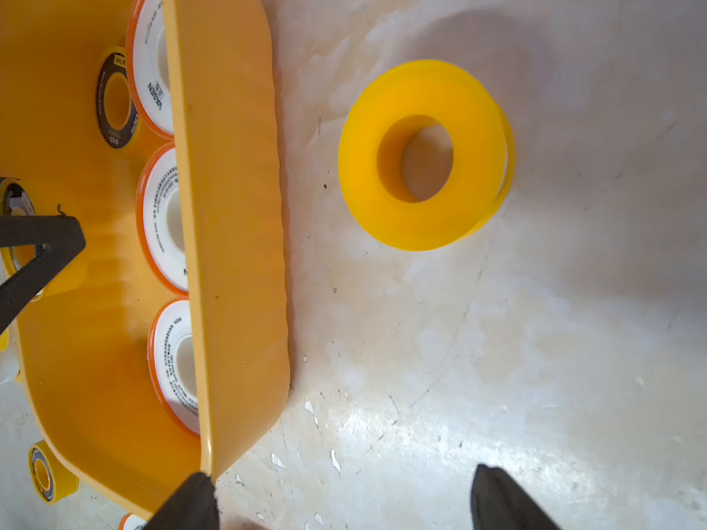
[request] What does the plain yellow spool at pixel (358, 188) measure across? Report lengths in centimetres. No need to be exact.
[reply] The plain yellow spool at pixel (358, 188) is roughly 6 centimetres across.
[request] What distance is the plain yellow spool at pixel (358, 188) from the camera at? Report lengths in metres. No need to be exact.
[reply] Looking through the camera, the plain yellow spool at pixel (358, 188) is about 0.14 metres away.
